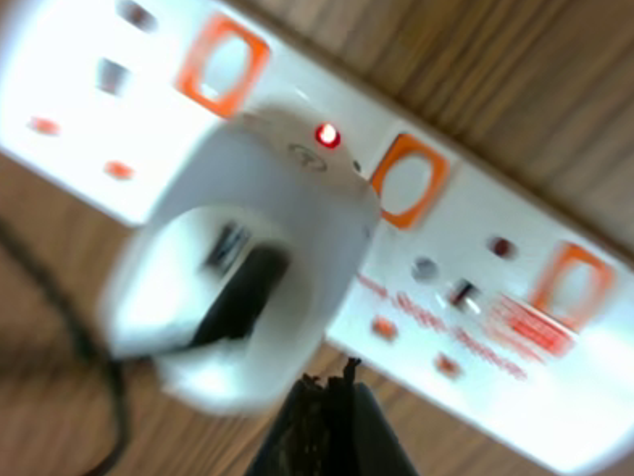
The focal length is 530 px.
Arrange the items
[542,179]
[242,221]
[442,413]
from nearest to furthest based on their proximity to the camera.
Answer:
1. [242,221]
2. [542,179]
3. [442,413]

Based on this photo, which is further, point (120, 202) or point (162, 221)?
point (120, 202)

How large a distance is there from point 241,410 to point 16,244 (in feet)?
0.331

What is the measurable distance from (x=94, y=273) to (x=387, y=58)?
0.406 feet

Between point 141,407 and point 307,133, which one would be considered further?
point 141,407

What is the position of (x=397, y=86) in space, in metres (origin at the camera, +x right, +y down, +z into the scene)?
(0.023, -0.042, 0.144)

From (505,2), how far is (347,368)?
128 millimetres

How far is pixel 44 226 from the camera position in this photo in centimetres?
18.2

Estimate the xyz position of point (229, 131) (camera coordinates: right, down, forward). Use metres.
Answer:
(-0.018, -0.022, 0.107)

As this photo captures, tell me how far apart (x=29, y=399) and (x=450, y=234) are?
0.185 metres

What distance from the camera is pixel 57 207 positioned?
17.8 cm

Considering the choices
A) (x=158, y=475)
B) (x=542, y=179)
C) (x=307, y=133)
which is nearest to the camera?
(x=307, y=133)

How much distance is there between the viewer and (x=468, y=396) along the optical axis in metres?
0.156

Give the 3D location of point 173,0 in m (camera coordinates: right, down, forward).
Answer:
(-0.034, -0.057, 0.124)

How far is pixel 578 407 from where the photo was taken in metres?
0.153

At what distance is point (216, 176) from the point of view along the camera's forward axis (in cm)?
10.5

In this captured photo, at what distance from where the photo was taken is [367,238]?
0.110 m

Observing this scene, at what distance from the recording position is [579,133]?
14.2 cm

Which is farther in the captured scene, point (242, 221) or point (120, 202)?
point (120, 202)

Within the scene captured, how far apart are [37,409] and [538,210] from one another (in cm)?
20.7

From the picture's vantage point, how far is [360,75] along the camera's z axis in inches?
5.68

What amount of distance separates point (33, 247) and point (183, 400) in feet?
0.259

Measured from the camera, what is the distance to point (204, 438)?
21.5cm
